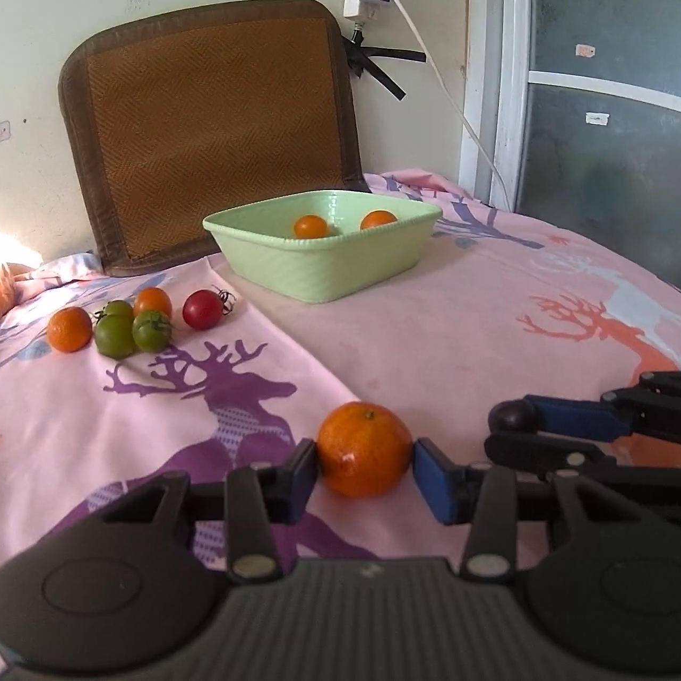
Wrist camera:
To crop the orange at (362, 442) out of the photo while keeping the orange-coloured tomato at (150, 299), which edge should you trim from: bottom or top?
bottom
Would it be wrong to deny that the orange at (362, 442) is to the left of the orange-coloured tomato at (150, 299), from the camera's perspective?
no
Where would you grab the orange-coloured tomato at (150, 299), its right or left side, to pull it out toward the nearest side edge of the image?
left
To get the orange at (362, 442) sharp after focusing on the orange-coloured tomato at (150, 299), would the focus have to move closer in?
yes
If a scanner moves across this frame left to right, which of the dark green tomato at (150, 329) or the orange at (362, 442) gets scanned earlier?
the dark green tomato
